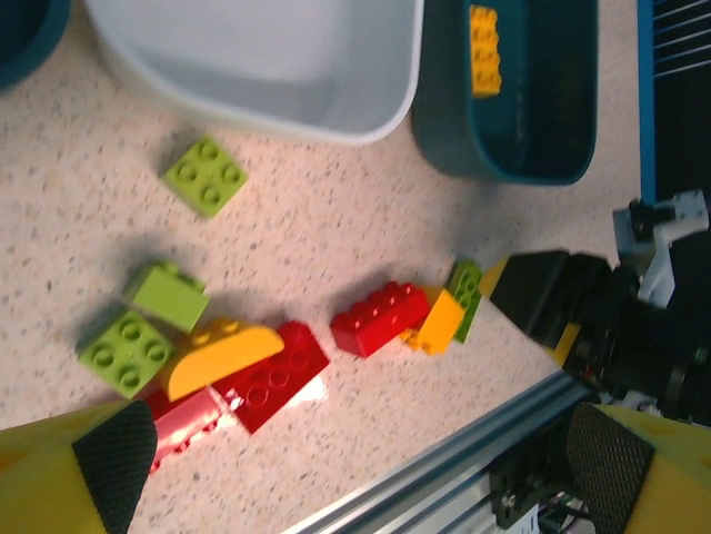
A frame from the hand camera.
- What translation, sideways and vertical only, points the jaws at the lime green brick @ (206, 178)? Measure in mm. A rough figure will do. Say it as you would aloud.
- Eighty-two millimetres to the left, then twelve millimetres up.
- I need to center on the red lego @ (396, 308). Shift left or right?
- Right.
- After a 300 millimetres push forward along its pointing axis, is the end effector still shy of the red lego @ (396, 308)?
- No.
